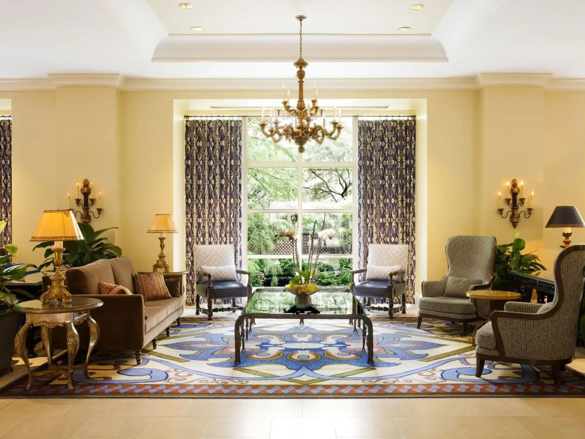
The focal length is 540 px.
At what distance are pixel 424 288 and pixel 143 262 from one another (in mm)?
3930

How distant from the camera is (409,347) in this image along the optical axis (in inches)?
222

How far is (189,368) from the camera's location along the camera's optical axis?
4.89m

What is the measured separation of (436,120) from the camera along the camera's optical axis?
7.63 m

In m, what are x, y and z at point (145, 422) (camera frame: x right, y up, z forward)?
(-0.98, -1.36, 3.62)

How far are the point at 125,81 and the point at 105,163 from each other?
1190 mm

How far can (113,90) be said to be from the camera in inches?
292

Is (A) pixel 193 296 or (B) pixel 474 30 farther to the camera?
(A) pixel 193 296

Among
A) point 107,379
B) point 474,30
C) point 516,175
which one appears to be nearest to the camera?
point 107,379

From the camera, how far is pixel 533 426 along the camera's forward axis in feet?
11.5

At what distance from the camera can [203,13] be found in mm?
5825

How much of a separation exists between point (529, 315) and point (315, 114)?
2679 millimetres

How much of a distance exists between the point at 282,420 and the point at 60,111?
566 cm

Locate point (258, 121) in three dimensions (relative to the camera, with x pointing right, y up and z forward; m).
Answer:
(-0.55, 1.57, 8.61)

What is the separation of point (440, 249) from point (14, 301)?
5437mm

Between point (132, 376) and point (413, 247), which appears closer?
point (132, 376)

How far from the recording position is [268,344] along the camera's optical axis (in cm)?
580

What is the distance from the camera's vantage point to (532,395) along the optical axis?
161 inches

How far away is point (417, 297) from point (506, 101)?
3125mm

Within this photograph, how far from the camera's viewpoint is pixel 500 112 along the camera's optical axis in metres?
7.34

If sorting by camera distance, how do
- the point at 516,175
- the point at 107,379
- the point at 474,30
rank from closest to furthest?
the point at 107,379 < the point at 474,30 < the point at 516,175

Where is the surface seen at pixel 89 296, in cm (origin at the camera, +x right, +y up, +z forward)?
(-182, -69, 485)

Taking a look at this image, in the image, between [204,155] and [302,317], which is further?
[204,155]
